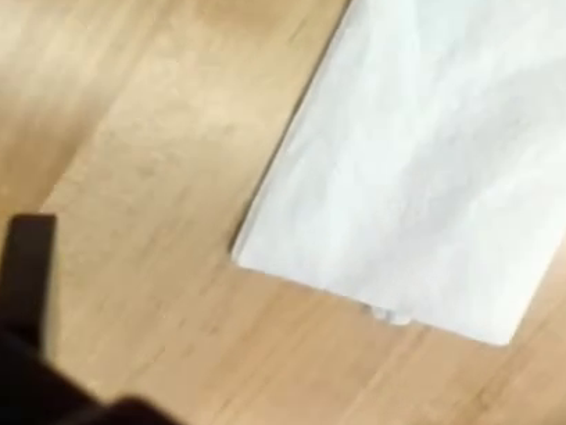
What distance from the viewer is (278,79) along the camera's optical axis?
0.910ft

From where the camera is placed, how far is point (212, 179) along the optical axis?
0.935 ft

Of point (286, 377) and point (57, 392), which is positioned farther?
point (286, 377)

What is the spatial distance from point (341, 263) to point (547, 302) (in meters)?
0.085

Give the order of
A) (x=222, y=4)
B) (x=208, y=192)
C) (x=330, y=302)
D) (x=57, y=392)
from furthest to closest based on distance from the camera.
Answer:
(x=330, y=302), (x=208, y=192), (x=222, y=4), (x=57, y=392)

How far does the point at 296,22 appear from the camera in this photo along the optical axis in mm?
271

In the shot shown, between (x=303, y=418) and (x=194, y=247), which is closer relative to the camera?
(x=194, y=247)

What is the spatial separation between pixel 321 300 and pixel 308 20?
0.091 m

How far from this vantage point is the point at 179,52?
0.263 meters

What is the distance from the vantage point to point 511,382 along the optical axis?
0.367m

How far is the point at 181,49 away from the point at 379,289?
101 mm

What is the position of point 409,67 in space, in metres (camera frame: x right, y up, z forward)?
(0.035, 0.041, 0.288)

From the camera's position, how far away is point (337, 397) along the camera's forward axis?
0.340 m

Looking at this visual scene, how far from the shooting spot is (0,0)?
0.239 metres

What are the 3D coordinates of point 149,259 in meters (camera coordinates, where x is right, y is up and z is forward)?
(-0.038, -0.013, 0.289)

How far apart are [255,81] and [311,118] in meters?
0.020

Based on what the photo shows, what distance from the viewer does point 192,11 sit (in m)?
0.259

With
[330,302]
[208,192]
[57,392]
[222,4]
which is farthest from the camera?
[330,302]

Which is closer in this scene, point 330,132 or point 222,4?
point 222,4

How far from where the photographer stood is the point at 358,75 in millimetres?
284

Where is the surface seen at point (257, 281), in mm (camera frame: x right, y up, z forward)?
(-8, -20, 307)

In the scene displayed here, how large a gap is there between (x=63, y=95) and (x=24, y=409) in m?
0.165

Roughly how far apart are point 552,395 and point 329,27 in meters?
0.173
